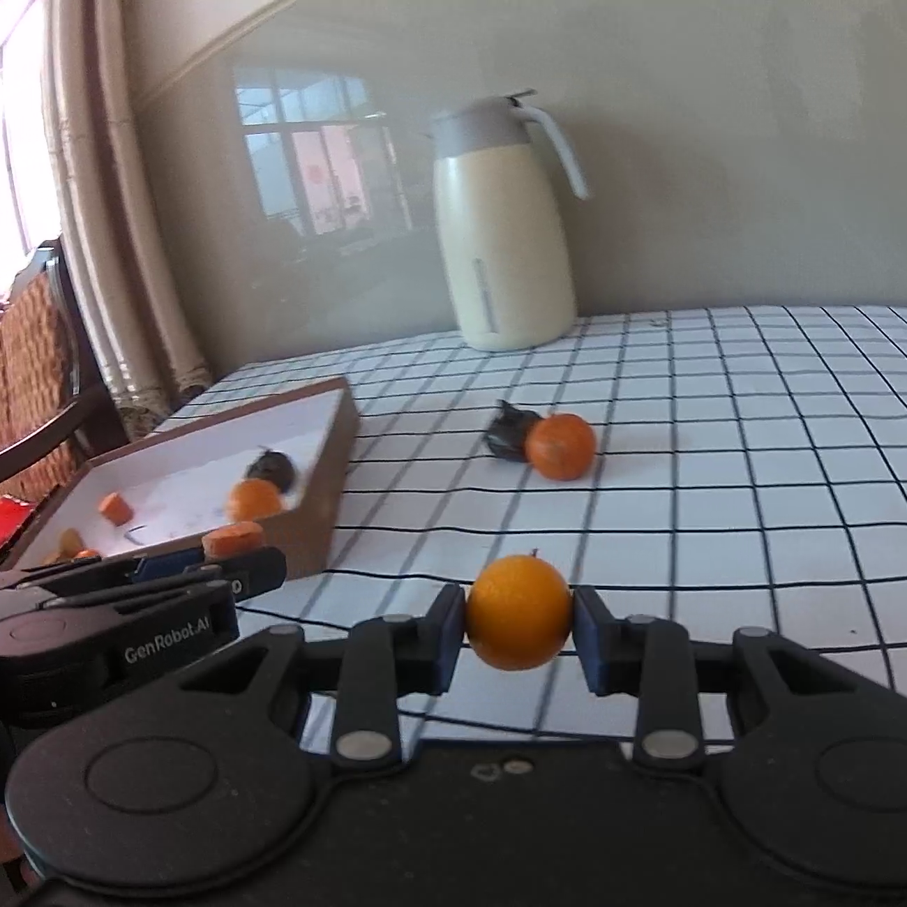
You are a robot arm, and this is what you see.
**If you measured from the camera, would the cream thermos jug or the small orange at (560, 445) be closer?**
small orange

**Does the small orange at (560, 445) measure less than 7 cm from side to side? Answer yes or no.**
yes

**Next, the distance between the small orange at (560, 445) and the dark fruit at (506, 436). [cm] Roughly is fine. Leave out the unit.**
5

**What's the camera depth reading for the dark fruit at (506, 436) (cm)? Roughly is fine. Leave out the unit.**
34

